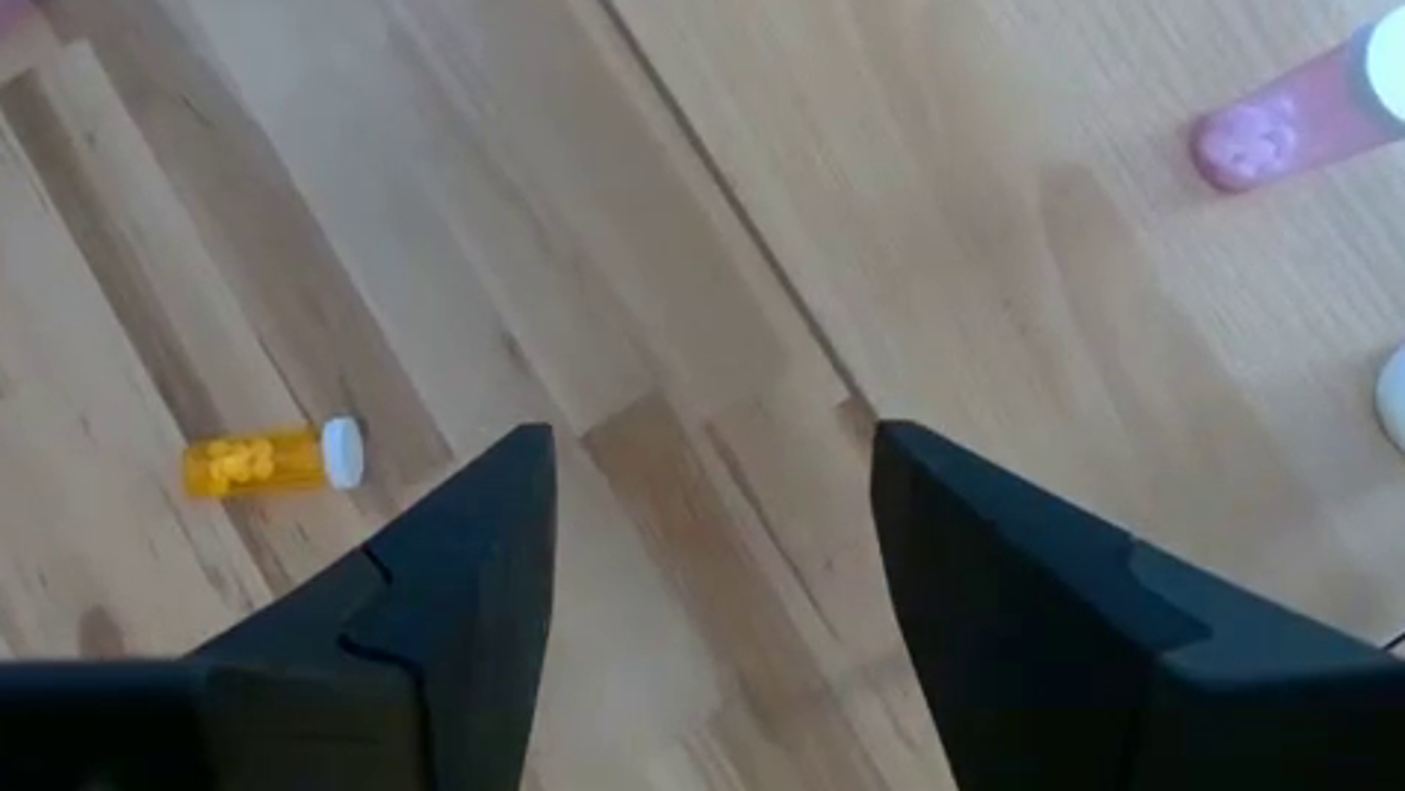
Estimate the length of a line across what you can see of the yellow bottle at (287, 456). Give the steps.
Actual span ≈ 6.8 cm
Edges: (183, 464), (362, 451)
Span in pixels = √((362 - 183)² + (464 - 451)²) = 179 px
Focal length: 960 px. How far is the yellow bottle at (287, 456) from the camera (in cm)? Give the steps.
Depth = focal length · actual span / span in pixels = 960 · 6.8 / 179 = 36.5 cm
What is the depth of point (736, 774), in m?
0.367
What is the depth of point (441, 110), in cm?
39.4
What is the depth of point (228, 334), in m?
0.381
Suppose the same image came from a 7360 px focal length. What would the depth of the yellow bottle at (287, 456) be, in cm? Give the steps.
Depth = focal length · actual span / span in pixels = 7360 · 6.8 / 179 = 279.6 cm
